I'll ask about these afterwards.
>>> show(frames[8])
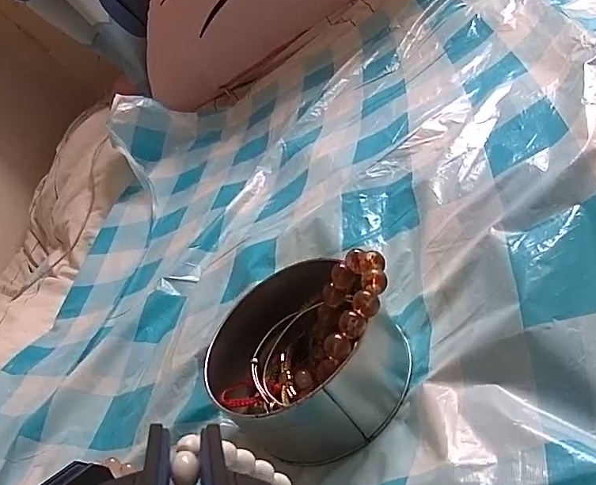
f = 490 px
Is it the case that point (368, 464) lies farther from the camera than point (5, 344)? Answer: No.
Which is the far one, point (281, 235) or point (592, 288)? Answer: Point (281, 235).
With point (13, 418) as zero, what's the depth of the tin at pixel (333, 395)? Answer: -17.4 cm.
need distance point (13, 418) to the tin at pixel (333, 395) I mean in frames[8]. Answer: 34.0 cm.
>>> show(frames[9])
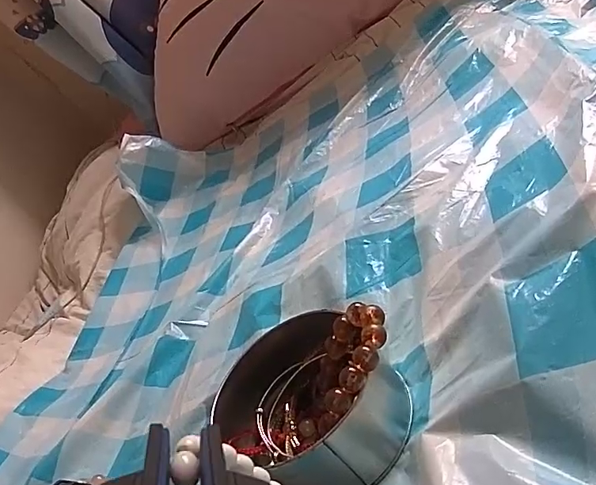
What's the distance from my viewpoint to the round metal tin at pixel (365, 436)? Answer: 20.4 cm.
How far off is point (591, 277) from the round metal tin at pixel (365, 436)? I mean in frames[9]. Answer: 12.6 cm.
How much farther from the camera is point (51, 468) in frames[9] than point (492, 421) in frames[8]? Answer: 18.2 cm.
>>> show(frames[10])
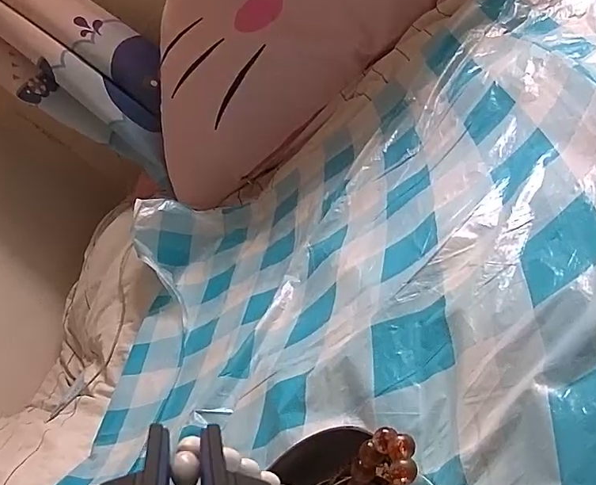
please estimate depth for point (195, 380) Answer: 53.0 cm.
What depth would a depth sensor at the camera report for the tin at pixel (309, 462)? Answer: 23.9 cm.
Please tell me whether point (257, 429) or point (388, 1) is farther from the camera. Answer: Point (388, 1).
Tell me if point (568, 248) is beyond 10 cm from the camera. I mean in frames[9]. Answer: Yes.
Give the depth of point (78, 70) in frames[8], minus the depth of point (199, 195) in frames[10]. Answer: 29.0 cm.
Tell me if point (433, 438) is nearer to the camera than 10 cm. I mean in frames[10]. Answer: No.
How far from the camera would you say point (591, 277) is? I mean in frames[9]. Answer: 18.9 cm.
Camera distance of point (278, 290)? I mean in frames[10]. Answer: 54.6 cm.
